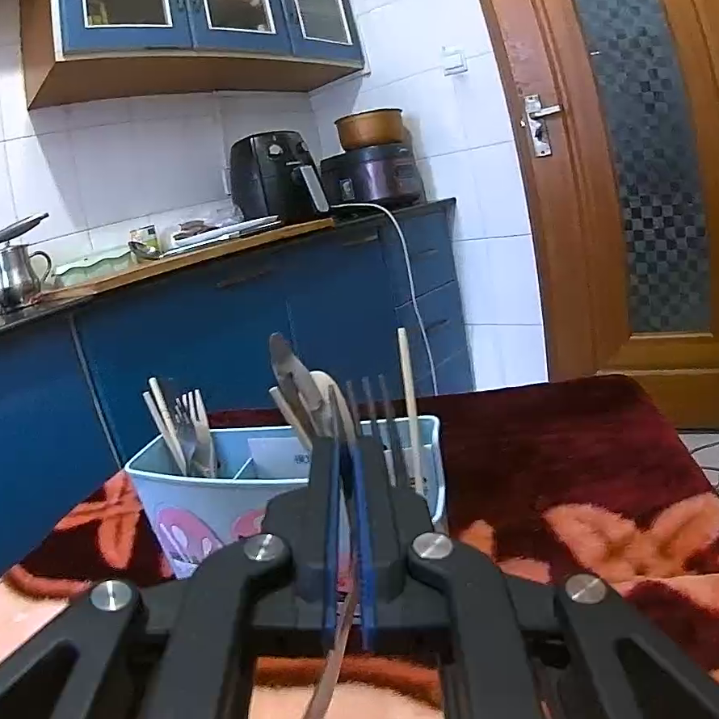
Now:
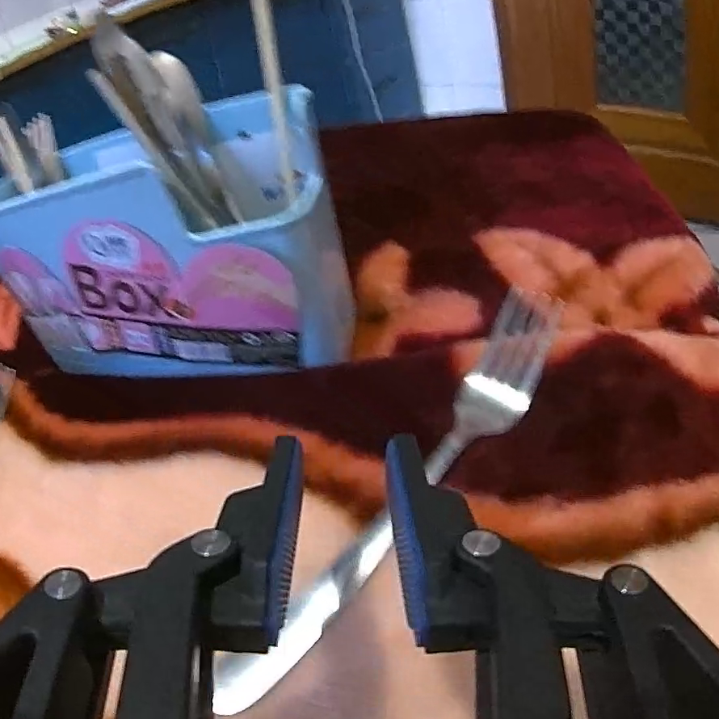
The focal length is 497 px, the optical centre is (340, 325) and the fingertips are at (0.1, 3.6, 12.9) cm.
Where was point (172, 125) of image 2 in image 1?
[328, 434]
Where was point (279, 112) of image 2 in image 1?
[414, 434]
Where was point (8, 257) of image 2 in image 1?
[171, 514]
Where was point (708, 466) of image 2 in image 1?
[717, 663]
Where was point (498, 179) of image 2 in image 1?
[560, 457]
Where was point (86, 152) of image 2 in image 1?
[241, 437]
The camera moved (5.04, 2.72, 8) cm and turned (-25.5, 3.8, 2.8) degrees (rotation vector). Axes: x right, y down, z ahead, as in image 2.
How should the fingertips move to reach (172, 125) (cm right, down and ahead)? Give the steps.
In image 1: (328, 434)
Lens distortion: too large to triangulate
Depth by eye ≈ 20.4 cm
Right of the camera ≈ -7.7 cm
Down from the camera ≈ -9.1 cm
Offset = (right, down, depth) − fingertips = (-7.7, -9.1, 20.4) − (0.1, 3.6, 12.9) = (-7.8, -12.7, 7.5) cm
Would the fingertips close on that exact spot? no
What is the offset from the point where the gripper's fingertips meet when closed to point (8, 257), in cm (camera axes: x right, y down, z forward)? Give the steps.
In image 1: (171, 514)
Lens distortion: too large to triangulate
Depth by eye ≈ 21.1 cm
Right of the camera ≈ -17.0 cm
Down from the camera ≈ -3.5 cm
Offset = (right, down, depth) − fingertips = (-17.0, -3.5, 21.1) − (0.1, 3.6, 12.9) = (-17.1, -7.1, 8.2) cm
Would the fingertips close on that exact spot? no
